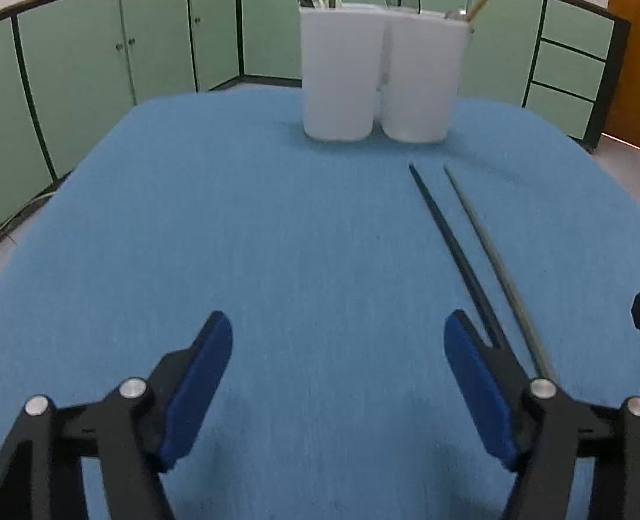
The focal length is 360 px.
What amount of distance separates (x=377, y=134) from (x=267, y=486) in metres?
0.307

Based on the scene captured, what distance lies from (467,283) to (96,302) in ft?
0.688

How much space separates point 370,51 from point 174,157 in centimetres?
19.3

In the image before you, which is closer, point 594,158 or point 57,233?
point 57,233

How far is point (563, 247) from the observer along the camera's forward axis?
0.213 metres

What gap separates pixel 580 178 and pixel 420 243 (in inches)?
8.75

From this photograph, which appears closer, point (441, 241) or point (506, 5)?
point (441, 241)

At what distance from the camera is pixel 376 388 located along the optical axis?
0.147m

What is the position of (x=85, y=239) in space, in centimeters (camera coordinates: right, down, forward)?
(-16.5, -1.0, 21.6)

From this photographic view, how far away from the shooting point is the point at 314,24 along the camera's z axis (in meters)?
0.244

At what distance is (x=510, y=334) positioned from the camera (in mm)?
164

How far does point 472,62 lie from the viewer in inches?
57.51

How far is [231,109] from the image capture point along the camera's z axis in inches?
14.94

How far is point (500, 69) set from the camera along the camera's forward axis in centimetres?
142.1

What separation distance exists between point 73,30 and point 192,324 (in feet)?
4.666

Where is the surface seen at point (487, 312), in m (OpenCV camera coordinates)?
(0.087, 0.029, 0.174)

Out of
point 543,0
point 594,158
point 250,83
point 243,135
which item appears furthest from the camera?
point 250,83

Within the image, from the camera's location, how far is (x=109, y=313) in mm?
173

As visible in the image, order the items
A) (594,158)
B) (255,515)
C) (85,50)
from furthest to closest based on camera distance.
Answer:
1. (594,158)
2. (85,50)
3. (255,515)

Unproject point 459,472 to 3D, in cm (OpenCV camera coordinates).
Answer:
(5.3, 8.5, 11.7)

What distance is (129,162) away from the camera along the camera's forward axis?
295 millimetres

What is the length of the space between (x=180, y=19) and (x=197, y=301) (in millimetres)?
1784

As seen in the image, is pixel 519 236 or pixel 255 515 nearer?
pixel 255 515
